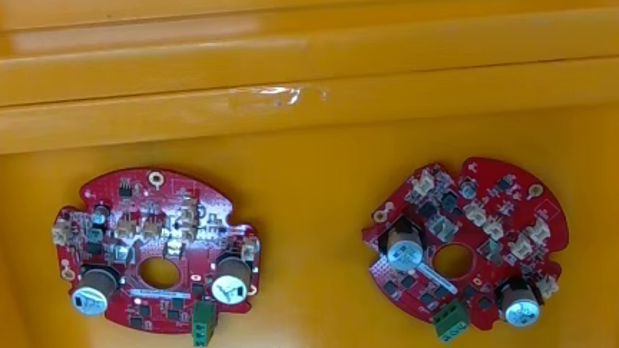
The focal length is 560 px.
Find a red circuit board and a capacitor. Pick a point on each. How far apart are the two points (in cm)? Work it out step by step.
Red circuit board: at (493, 211), depth ≈ 25.1 cm
Capacitor: at (92, 292), depth ≈ 24.5 cm
Gap in the image plane ≈ 18.0 cm
Depth gap = 25.1 - 24.5 = 0.6 cm
Distance = sqrt(gap in the image plane^2 + depth gap^2) = sqrt(18.0^2 + 0.6^2) = 18.0 cm
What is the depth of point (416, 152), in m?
0.252
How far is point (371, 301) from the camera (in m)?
0.279
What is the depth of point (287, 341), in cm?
28.5
